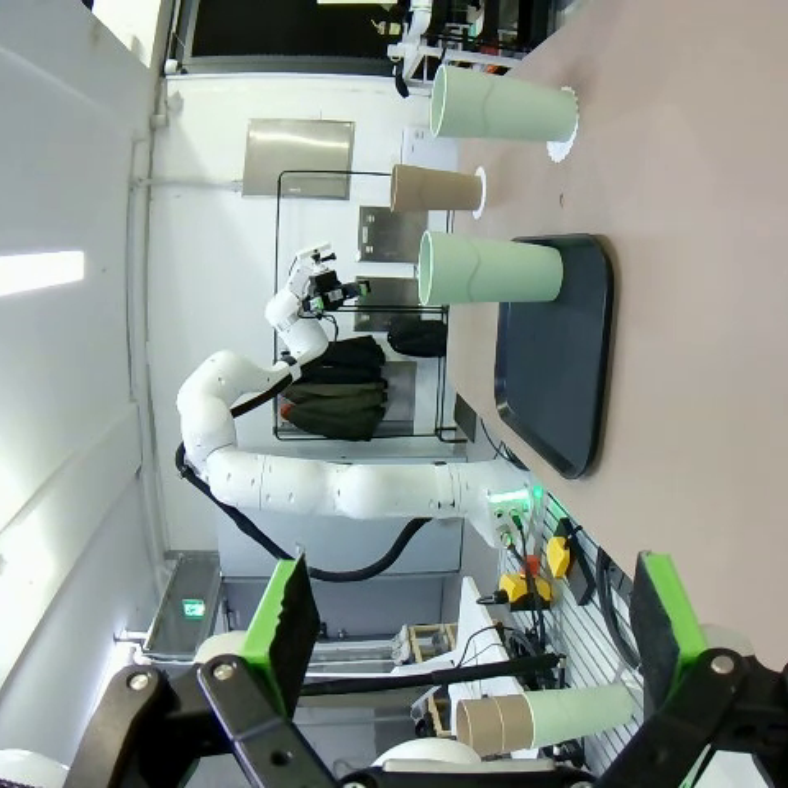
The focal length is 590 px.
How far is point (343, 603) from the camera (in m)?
5.096
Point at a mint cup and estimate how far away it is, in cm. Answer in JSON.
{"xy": [463, 270], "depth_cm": 63.4}
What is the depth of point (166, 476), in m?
4.442
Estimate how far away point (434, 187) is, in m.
0.976
